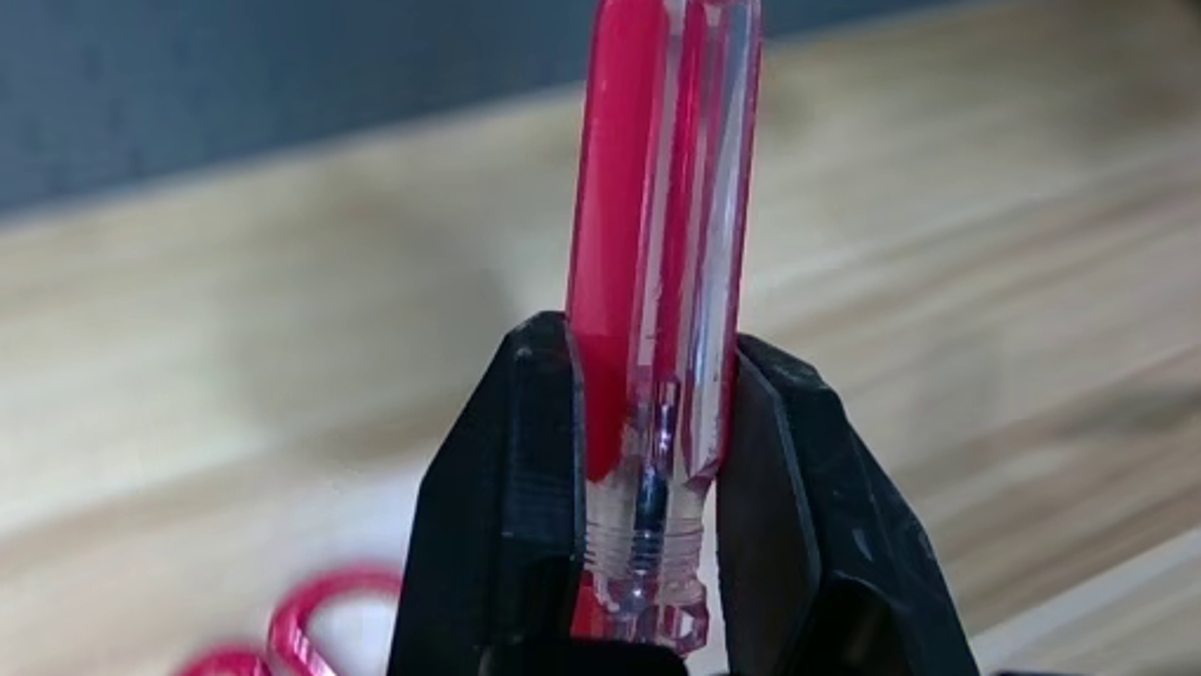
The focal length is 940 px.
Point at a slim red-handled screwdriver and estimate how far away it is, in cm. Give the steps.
Pixel: (667, 168)
Opposite edges: (569, 299), (735, 314)
Apparent size = √((735 − 569)² + (314 − 299)²) = 167 px
Real size ≈ 2.0 cm
Depth = focal length × real size / apparent size = 940 × 2.0 / 167 = 11.3 cm
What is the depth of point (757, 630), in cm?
9.0
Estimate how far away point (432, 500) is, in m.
0.09
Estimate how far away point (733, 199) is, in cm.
11.0
